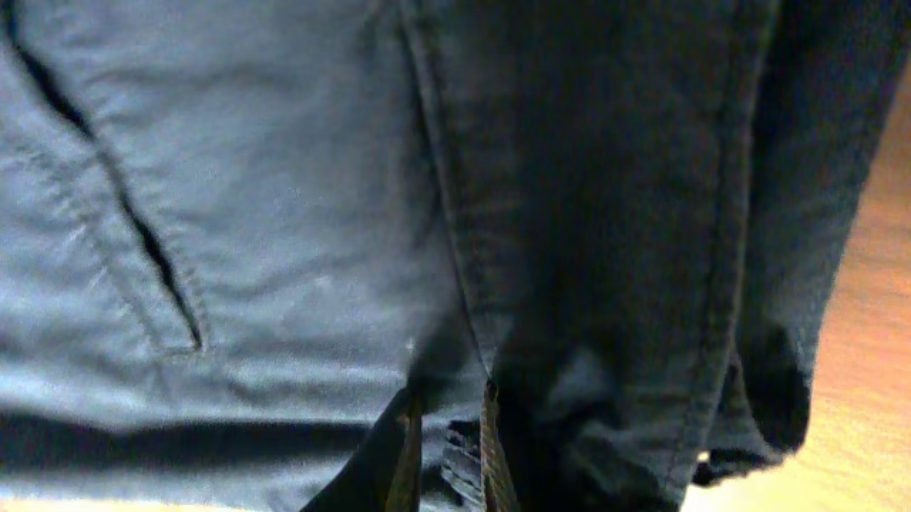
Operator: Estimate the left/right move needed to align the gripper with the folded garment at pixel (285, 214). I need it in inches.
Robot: left: 1.4
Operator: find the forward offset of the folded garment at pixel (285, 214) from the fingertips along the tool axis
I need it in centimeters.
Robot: 2.3
